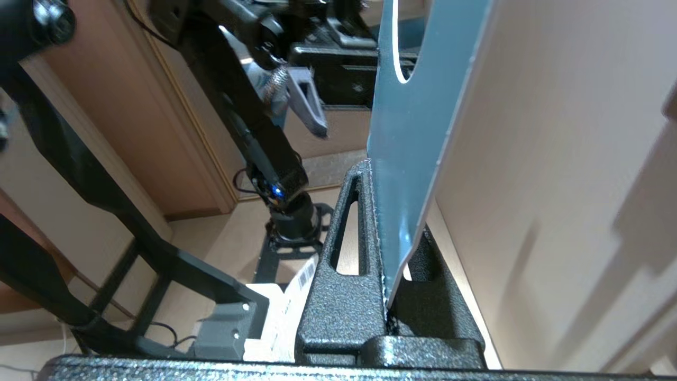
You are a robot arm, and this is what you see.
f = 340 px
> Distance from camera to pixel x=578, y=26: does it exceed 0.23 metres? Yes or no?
yes
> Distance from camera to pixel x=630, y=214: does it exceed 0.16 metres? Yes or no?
yes
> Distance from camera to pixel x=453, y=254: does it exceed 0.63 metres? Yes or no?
yes
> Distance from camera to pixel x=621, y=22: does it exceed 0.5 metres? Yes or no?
no
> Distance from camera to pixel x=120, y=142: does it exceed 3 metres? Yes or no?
no
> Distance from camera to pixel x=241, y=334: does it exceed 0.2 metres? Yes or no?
yes
